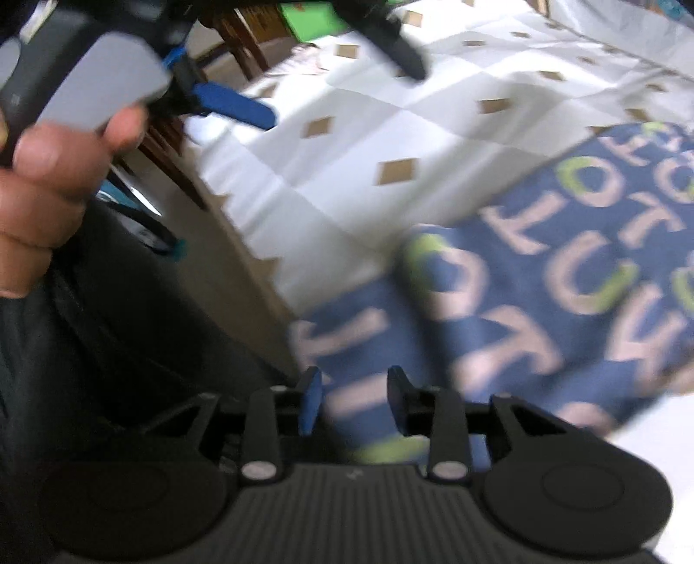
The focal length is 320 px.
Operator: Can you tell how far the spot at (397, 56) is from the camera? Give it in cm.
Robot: 9.4
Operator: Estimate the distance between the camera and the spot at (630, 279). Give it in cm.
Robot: 16.4
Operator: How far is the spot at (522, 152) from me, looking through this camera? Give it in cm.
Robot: 26.8
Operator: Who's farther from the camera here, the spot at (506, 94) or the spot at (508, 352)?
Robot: spot at (506, 94)
